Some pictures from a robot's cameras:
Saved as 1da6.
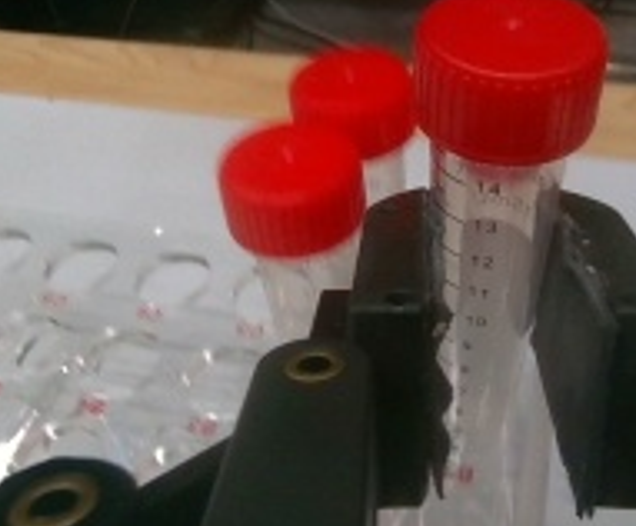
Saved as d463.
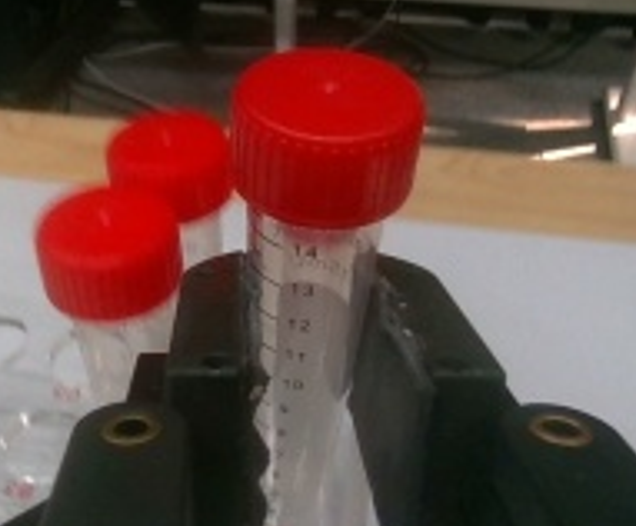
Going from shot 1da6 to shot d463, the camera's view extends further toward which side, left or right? Right
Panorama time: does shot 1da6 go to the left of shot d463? Yes
